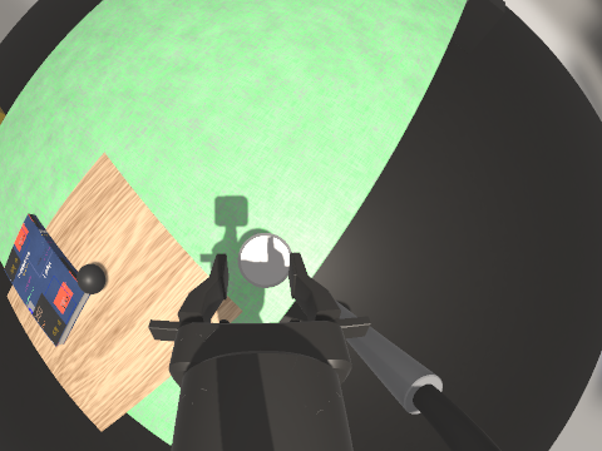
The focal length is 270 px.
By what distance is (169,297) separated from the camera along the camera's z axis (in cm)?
40.3

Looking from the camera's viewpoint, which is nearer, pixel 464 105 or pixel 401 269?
pixel 401 269

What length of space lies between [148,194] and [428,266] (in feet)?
4.710

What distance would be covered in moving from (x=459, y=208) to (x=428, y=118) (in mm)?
599

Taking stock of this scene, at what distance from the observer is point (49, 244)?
0.359m

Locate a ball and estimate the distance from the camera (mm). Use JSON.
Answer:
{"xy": [90, 278], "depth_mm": 342}

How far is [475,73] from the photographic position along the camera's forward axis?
1635mm

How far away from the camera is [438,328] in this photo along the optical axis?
137.4cm

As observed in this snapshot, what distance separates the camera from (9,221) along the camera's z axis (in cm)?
36.8

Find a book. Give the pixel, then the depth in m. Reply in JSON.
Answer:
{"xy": [45, 281], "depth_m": 0.348}

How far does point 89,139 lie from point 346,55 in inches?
22.84

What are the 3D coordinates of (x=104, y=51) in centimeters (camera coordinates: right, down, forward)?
(-47.6, -45.1, 43.9)

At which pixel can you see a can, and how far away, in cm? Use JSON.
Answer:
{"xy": [265, 259], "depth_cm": 30.7}

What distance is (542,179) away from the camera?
1.602 metres

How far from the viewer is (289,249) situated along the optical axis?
12.29 inches

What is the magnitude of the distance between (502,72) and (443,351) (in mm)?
2379

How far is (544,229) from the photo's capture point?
155.3 cm

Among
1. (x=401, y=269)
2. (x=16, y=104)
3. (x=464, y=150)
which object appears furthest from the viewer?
(x=464, y=150)

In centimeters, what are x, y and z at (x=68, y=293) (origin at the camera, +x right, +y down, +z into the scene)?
(-43.4, 13.3, 35.4)

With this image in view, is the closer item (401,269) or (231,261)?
(231,261)
